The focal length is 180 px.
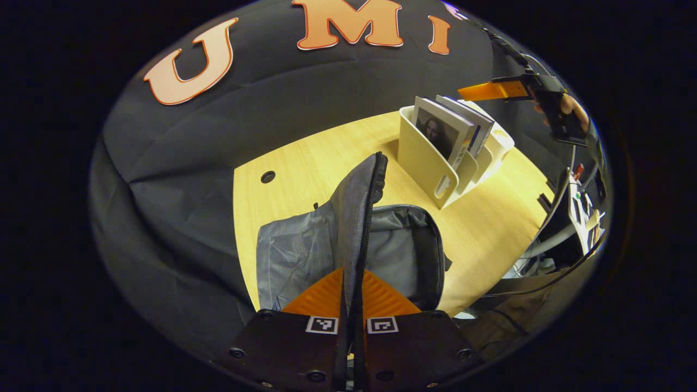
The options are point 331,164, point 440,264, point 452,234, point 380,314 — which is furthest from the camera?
point 331,164

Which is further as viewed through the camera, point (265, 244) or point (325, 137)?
point (325, 137)

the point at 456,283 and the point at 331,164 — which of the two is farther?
the point at 331,164

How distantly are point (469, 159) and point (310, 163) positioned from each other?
45.7 centimetres

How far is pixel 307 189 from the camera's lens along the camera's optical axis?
47.8cm

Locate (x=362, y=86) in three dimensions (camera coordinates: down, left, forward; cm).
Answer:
(-45.7, -5.5, 50.6)

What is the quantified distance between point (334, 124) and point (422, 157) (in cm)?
39.5

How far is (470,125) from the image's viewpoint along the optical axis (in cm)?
23.4

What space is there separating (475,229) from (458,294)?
19.7 centimetres

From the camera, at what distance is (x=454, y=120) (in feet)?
0.850

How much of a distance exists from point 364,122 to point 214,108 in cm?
56.0

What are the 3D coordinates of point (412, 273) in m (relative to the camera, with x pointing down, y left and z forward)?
(0.173, -0.133, 0.306)

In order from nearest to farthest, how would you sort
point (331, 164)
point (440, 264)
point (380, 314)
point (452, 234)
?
point (380, 314), point (440, 264), point (452, 234), point (331, 164)

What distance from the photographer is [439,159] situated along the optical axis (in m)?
0.317

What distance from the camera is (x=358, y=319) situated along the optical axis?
0.068 metres

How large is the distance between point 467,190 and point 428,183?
0.494 feet

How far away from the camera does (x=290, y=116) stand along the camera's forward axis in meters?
0.509

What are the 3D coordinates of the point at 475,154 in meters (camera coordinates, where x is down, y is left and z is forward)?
(-0.128, -0.328, 0.343)

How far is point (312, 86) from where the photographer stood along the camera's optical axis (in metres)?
0.441

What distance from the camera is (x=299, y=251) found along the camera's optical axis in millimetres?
339

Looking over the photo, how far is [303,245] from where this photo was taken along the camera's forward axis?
346mm

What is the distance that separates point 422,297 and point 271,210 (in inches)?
17.21

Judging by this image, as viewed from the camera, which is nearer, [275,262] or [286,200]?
[275,262]
